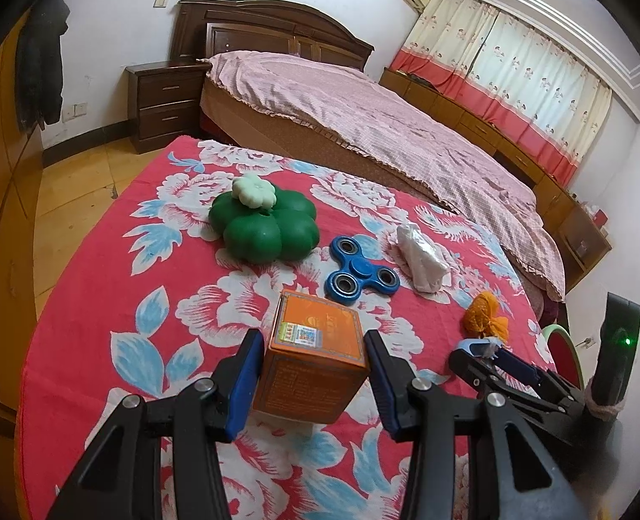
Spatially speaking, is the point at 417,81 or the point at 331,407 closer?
the point at 331,407

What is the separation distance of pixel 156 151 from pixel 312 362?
5.211ft

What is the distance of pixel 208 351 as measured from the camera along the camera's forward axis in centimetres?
14.0

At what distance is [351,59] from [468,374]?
281.5 cm

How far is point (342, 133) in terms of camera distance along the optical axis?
2.596ft

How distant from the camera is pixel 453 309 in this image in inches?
9.28

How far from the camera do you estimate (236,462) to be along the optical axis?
0.101 metres

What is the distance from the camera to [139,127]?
101.6 centimetres

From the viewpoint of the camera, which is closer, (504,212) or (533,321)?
(533,321)

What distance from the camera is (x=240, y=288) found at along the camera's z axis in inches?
7.03

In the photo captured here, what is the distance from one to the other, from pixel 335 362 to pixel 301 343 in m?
0.016

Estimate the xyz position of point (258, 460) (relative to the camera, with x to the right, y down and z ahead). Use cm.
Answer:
(-3.3, 10.9, 10.6)

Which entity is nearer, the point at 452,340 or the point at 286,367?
the point at 286,367

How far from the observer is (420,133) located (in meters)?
1.114

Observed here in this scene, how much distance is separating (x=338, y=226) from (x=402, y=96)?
126.38 inches

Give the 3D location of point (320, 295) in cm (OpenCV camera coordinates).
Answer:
(0.0, 2.7, 19.5)

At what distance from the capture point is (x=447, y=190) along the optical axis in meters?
0.689

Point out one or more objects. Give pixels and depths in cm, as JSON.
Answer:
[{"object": "orange carton", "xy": [314, 361], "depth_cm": 9.7}]
